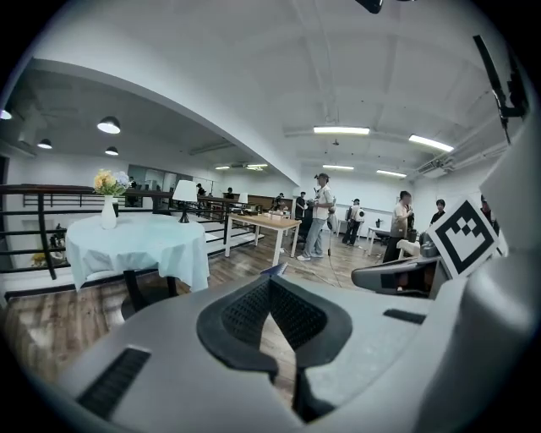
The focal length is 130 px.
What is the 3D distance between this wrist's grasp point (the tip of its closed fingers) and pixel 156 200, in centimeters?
176.9

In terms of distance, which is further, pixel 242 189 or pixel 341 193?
pixel 242 189

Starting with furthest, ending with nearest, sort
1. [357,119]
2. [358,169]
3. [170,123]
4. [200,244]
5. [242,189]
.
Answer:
[242,189] > [358,169] > [170,123] > [357,119] > [200,244]

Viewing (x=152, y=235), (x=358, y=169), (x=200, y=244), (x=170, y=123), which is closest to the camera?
(x=152, y=235)

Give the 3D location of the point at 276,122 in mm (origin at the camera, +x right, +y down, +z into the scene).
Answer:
(240, -2671, 3267)

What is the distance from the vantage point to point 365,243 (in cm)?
387.6

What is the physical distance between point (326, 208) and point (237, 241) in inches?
77.83

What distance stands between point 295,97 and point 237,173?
4.566 metres

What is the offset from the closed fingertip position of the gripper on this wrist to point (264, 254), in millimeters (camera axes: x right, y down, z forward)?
(-95, 756, 2303)

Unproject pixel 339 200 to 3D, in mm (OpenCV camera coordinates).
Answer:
(3114, -557, 5190)

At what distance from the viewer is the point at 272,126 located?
3178 mm

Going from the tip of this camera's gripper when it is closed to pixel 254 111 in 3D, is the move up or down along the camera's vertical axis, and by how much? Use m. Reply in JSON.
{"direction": "up", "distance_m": 2.353}

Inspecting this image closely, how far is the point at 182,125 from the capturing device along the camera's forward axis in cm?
322.2

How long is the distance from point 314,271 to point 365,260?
164.2 centimetres

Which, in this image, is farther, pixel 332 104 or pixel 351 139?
pixel 351 139

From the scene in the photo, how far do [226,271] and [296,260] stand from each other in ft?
4.288

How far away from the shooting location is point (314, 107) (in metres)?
2.451

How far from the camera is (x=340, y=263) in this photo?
7.658 feet

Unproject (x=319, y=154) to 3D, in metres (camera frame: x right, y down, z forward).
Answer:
(2.095, -2.461, 4.830)

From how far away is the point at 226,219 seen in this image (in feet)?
7.285

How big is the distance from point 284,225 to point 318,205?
1036 millimetres

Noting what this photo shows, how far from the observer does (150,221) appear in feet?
2.596

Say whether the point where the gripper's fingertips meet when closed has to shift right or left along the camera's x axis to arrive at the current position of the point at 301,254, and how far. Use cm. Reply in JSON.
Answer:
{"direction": "right", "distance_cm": 70.8}

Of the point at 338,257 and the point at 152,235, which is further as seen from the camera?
the point at 338,257

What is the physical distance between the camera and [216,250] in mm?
2066

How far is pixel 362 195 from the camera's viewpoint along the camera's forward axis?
4686 millimetres

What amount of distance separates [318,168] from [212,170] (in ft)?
16.747
